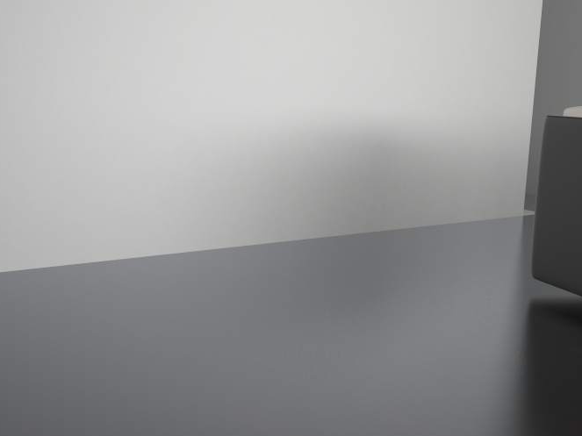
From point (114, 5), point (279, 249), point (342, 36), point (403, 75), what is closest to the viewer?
point (114, 5)

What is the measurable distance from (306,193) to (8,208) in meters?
1.46

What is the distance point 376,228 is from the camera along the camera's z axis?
159 inches

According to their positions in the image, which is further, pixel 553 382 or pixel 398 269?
pixel 398 269

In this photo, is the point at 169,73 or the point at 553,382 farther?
the point at 169,73

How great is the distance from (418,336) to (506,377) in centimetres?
33

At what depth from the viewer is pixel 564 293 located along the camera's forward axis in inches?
117

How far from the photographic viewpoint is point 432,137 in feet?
14.0

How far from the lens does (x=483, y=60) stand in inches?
178

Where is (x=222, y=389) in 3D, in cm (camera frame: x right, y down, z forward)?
(-15, 38, 175)

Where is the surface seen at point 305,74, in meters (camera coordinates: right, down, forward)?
(0.06, -0.65, 3.47)

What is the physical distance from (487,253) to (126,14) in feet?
6.54

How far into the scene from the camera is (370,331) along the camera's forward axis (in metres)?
2.29

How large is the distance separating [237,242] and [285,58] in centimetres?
83

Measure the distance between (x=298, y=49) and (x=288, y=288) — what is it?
122 centimetres

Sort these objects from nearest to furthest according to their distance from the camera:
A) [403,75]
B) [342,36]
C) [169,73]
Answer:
[169,73], [342,36], [403,75]

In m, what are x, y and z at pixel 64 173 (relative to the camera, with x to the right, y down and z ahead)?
(-0.80, -0.16, 2.69)

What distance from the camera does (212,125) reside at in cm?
313

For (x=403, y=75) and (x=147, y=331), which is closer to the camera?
(x=147, y=331)

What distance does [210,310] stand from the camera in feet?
7.70

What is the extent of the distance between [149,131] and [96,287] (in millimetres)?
695

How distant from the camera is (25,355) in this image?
1.85 meters

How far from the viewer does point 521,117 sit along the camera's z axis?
16.2 feet
